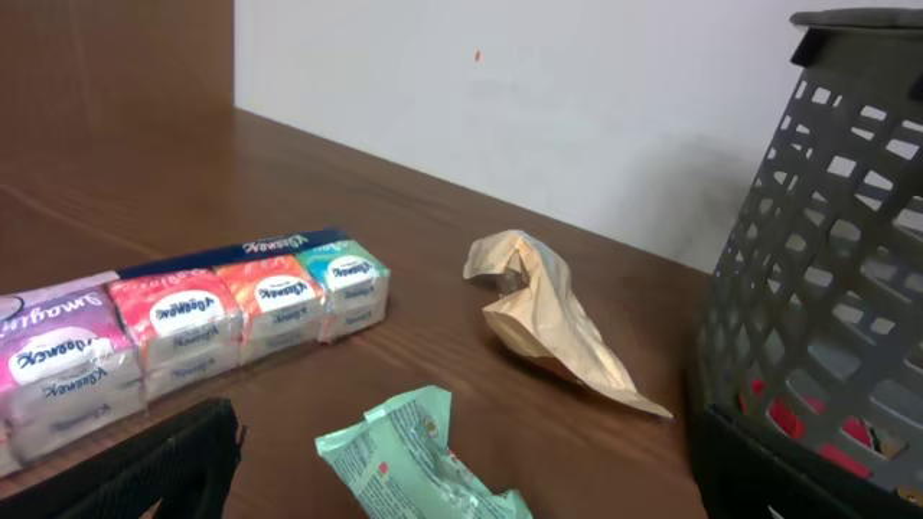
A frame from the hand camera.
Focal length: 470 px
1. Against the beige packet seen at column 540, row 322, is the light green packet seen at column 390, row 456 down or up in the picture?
Down.
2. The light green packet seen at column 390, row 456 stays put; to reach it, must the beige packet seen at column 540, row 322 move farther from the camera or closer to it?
Closer.
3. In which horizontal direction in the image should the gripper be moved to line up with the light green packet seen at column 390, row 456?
Left.
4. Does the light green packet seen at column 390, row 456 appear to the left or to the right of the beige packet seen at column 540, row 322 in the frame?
Left.
